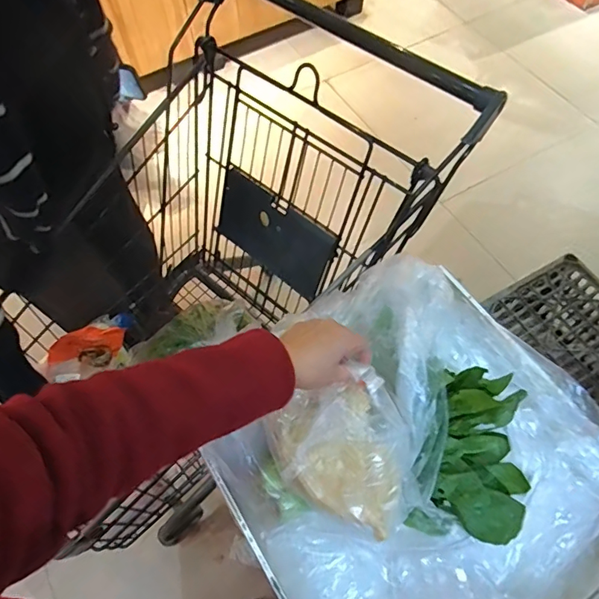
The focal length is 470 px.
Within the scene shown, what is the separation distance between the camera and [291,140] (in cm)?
79.6

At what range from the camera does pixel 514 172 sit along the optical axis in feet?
6.163

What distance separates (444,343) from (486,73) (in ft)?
6.553

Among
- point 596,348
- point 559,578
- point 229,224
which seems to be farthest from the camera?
point 596,348

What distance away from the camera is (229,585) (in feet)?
4.004

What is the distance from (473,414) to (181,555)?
1.021m

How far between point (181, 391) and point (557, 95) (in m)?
2.389

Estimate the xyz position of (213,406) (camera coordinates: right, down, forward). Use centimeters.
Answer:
(-7.3, 9.1, 40.3)

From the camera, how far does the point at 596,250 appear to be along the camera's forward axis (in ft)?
5.590

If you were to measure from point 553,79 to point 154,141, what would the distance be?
2076 mm

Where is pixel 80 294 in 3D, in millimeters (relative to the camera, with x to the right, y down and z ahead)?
(-424, -9, 916)

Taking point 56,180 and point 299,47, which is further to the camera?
point 299,47

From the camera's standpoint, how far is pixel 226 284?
1.159 metres

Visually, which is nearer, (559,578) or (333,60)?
(559,578)

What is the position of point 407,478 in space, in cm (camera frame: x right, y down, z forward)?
(11.7, 19.4, 51.3)

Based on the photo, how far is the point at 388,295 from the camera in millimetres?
577

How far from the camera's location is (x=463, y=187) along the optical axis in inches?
72.59

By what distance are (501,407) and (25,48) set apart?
704 mm

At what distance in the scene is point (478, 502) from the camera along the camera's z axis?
1.631 feet

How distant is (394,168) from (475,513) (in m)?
0.470

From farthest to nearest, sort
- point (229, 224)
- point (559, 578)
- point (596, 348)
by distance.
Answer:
point (596, 348)
point (229, 224)
point (559, 578)

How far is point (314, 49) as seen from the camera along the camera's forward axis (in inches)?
90.24
